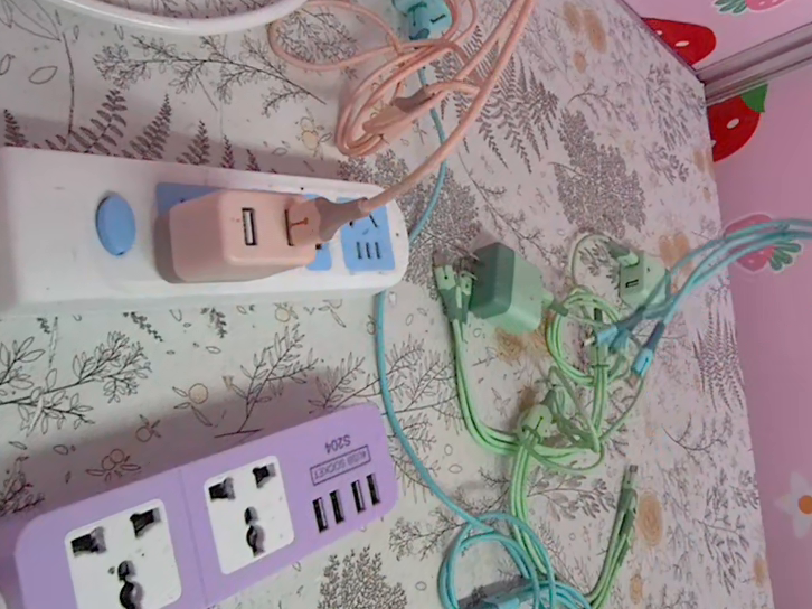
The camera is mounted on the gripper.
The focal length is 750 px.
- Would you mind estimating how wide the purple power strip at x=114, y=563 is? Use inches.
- 1.9in
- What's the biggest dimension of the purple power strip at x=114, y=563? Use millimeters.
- close to 158mm
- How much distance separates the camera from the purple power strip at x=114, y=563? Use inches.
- It's roughly 9.8in from the lens.
